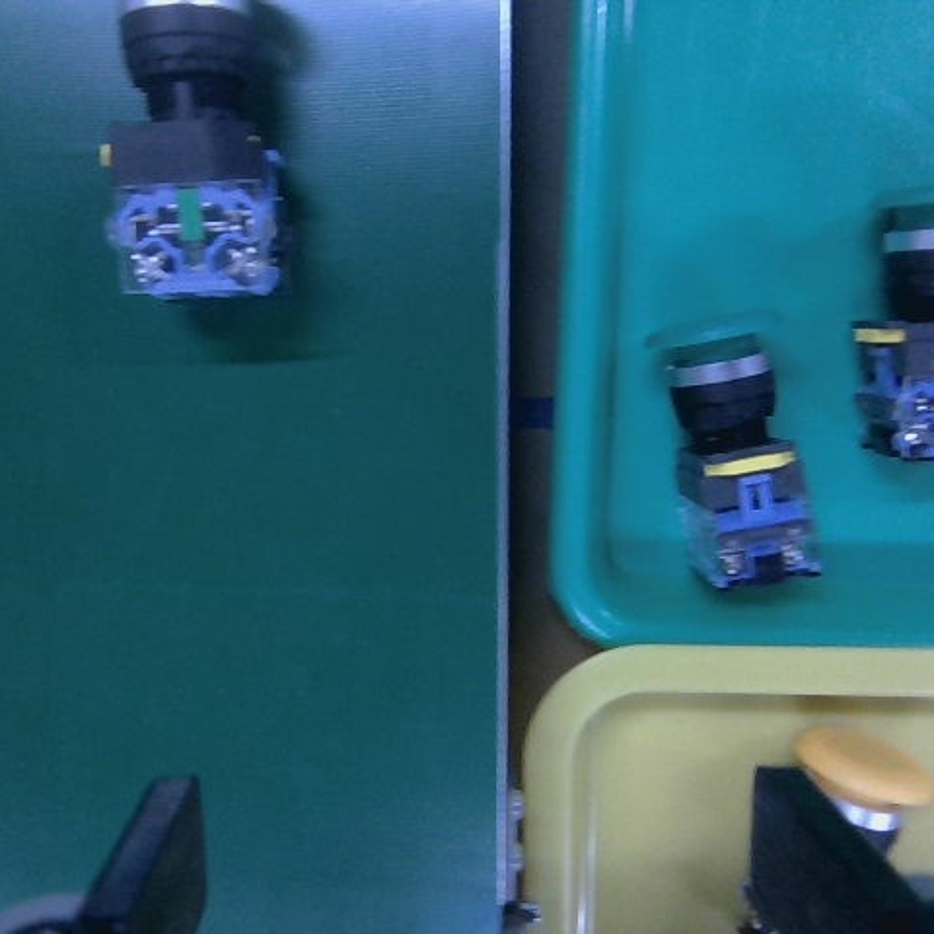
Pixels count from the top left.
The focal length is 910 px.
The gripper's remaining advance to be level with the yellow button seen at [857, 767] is ten centimetres.
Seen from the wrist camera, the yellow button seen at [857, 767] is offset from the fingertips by twelve centimetres to the right.
